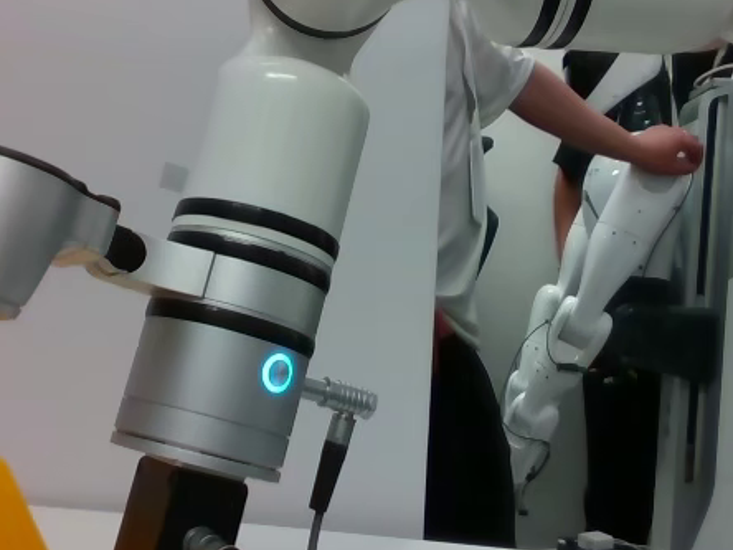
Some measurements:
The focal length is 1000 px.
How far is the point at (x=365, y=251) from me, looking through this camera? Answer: 0.783 m
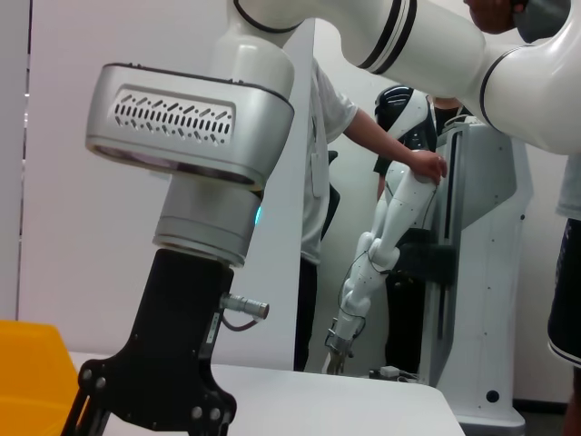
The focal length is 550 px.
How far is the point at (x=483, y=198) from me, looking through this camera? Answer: 1.909 m
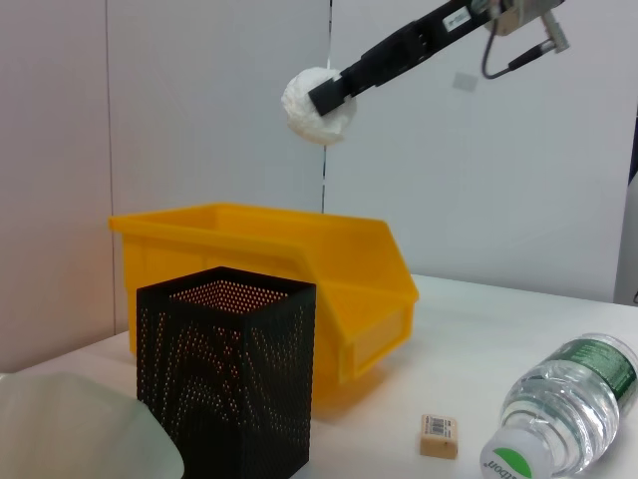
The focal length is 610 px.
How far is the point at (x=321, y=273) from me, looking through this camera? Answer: 0.548 m
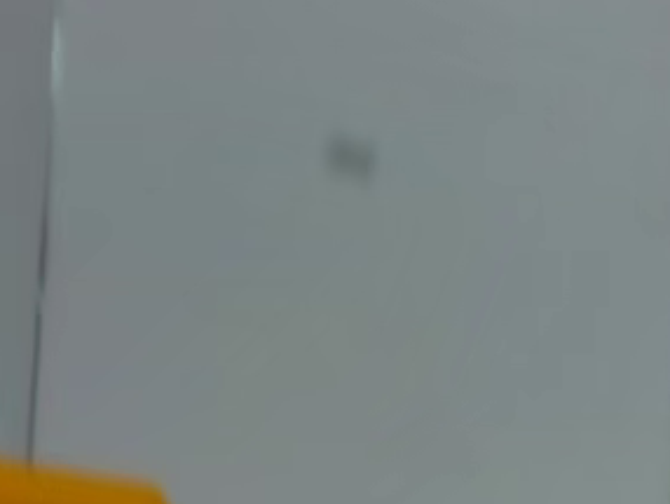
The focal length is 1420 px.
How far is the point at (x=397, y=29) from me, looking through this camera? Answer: 0.861 m
